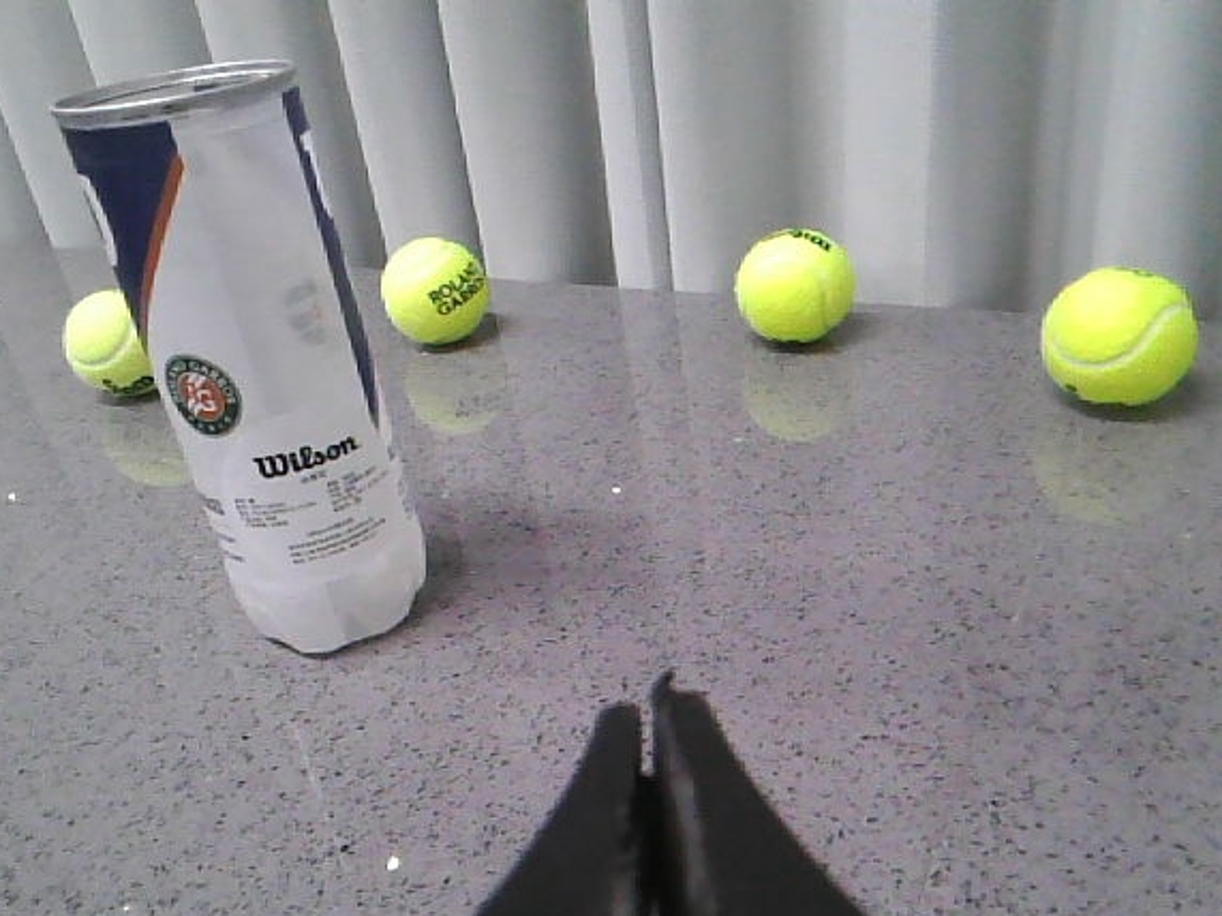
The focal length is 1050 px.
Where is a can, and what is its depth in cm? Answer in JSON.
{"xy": [257, 343], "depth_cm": 34.3}
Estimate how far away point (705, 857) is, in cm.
8.1
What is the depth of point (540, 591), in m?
0.435
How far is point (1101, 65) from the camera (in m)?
0.585
